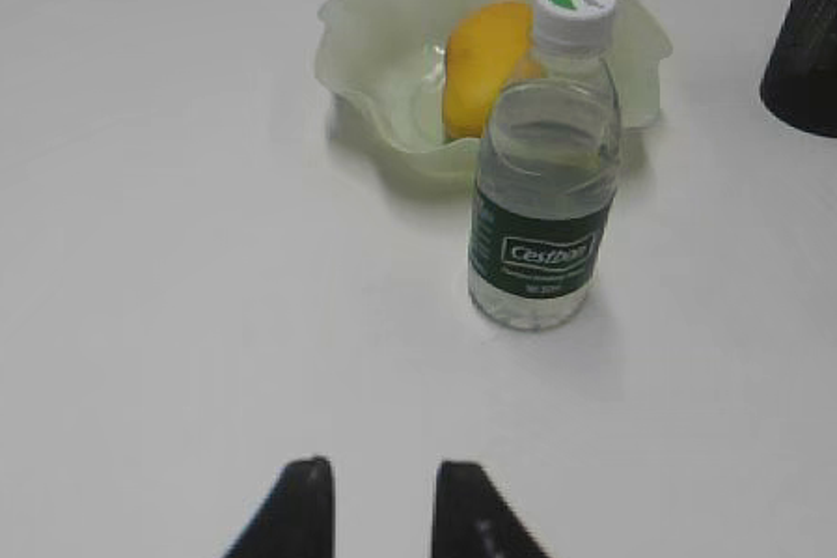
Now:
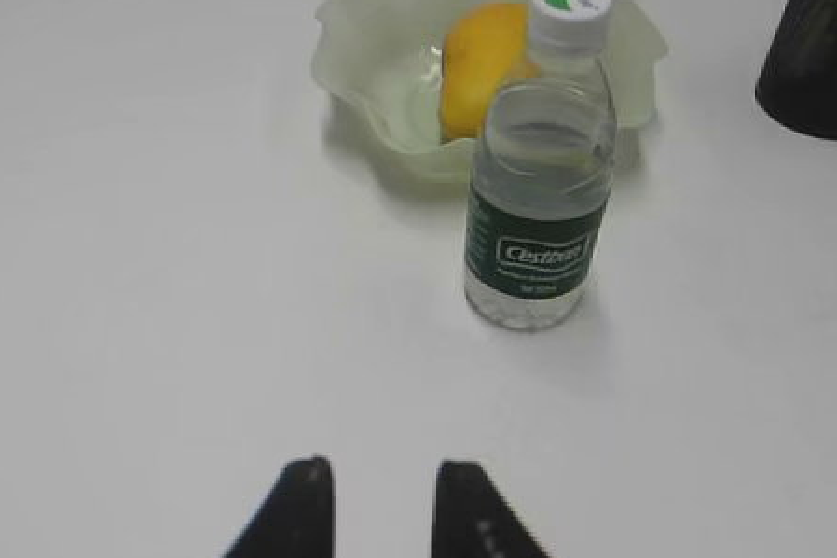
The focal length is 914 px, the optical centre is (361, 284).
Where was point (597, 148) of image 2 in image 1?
[602, 147]
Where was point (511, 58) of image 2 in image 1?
[515, 57]
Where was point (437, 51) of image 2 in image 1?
[440, 50]
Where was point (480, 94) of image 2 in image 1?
[483, 93]
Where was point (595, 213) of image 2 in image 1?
[600, 213]
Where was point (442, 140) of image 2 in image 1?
[446, 140]
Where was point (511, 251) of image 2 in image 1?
[516, 250]
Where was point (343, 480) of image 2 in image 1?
[344, 481]
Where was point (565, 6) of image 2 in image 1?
[570, 5]
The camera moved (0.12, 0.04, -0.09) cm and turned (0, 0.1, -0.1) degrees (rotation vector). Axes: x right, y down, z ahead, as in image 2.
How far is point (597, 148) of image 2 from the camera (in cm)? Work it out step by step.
Same point in image 1: (602, 147)
Lens distortion: small
With the camera's turn undone = (602, 147) rotated by (0, -0.1, 0.1) degrees = (601, 147)
Disparity in x = 601 - 597 = 4 px, too small to triangulate
Depth: about 38.9 cm
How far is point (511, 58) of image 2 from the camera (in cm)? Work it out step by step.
Same point in image 1: (515, 57)
Lens distortion: small
With the camera's turn undone = (515, 57) rotated by (0, -0.1, 0.1) degrees = (514, 57)
Disparity in x = 514 - 511 = 3 px, too small to triangulate
Depth: about 53.2 cm
